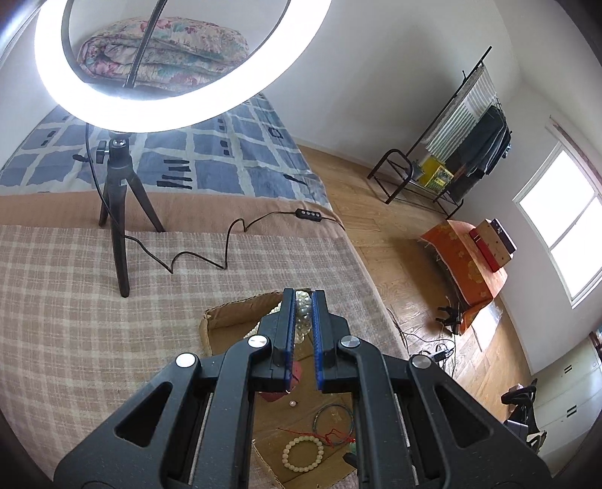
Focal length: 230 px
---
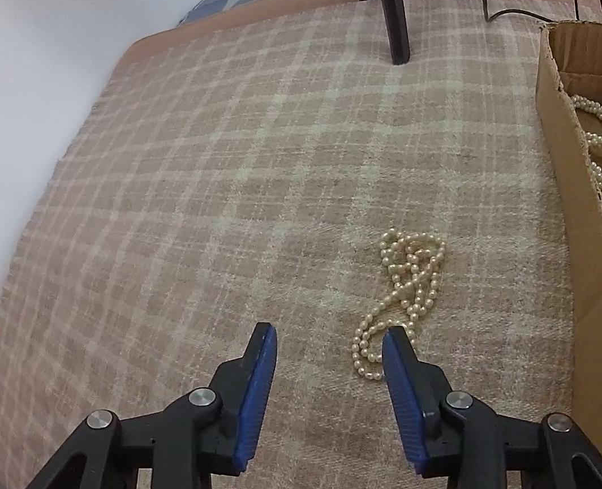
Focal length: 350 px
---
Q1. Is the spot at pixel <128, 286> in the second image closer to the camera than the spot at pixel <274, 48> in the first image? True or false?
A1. False.

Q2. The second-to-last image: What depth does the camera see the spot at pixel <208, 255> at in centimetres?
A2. Around 35.6 cm.

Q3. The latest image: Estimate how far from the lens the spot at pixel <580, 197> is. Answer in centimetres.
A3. Around 10.7 cm.

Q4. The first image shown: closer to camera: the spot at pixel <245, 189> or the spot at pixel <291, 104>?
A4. The spot at pixel <245, 189>.

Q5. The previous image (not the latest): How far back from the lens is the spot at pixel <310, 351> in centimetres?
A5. Around 32.3 cm.

